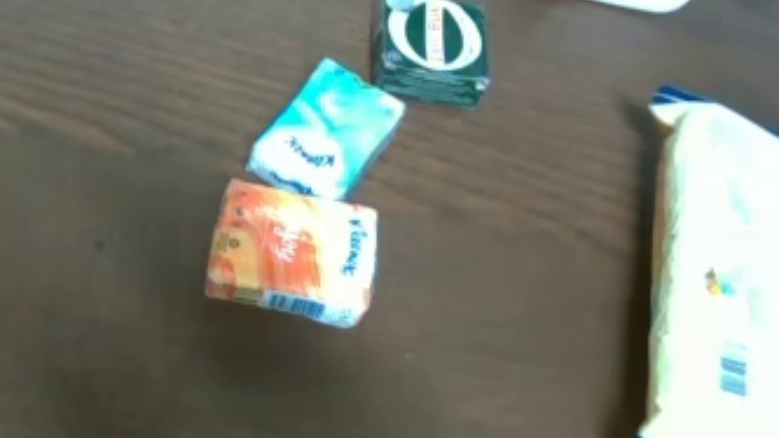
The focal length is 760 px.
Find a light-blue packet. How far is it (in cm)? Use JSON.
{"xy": [328, 134], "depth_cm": 37.8}
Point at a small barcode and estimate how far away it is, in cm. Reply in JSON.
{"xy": [307, 308], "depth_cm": 34.7}
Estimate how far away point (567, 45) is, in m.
0.49
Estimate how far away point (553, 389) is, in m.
0.37
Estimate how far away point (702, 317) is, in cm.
36.1
